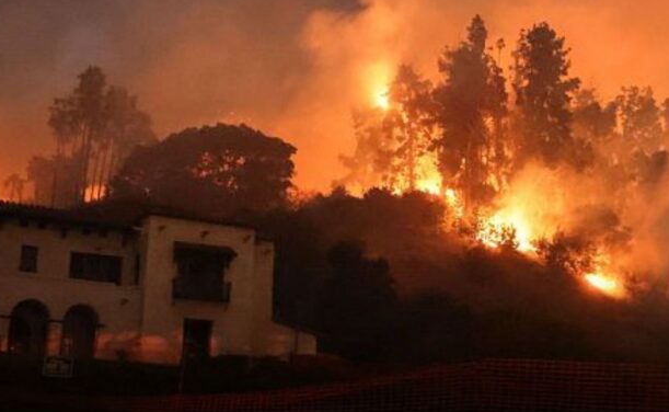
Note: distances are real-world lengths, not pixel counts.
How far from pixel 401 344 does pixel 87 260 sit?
16758 mm

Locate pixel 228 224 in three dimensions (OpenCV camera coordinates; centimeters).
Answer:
(-537, 91, 4958)

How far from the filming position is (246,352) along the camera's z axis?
48784 mm

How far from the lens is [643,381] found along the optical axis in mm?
24868

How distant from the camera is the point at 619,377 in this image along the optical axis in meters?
25.4

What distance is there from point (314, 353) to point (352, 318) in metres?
6.97

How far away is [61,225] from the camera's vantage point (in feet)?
155

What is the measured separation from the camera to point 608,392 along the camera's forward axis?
25.6m

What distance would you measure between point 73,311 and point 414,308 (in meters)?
20.3

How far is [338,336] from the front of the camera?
2122 inches

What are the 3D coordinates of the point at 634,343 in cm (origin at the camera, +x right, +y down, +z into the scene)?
(2002, 917, 6490)

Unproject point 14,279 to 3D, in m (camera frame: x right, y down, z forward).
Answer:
(-14.39, 3.32, 44.41)

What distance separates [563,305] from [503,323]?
24299 mm

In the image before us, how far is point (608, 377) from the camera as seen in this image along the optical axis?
1090 inches

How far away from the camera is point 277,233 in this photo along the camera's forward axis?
68.9 m

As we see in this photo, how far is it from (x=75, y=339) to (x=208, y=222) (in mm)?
8476

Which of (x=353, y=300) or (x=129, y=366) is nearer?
(x=129, y=366)

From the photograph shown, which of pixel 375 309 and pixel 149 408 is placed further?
pixel 375 309

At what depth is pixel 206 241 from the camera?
48.8 m

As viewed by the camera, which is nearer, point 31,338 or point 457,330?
point 31,338

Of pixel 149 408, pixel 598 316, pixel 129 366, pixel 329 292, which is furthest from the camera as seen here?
pixel 598 316

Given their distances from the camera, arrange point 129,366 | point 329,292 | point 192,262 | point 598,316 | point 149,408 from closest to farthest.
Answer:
1. point 149,408
2. point 129,366
3. point 192,262
4. point 329,292
5. point 598,316

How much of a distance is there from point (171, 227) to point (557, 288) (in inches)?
1551
